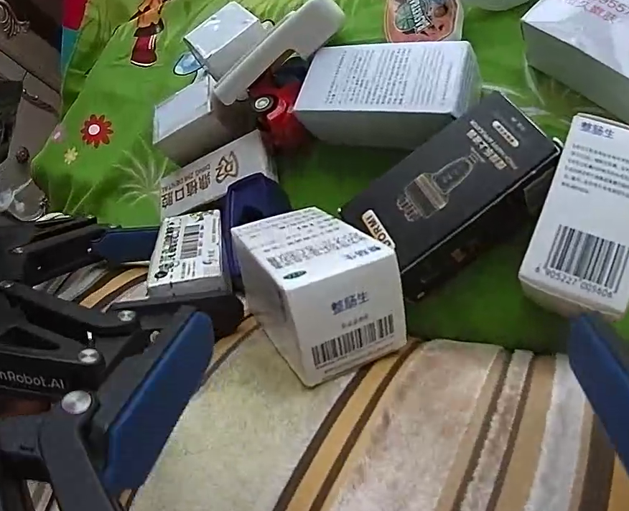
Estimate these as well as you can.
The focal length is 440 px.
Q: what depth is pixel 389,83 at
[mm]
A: 186 mm
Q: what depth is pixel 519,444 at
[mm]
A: 109 mm
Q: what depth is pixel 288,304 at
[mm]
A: 131 mm
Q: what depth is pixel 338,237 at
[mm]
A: 158 mm
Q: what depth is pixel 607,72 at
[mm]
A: 141 mm
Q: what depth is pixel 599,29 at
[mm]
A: 141 mm
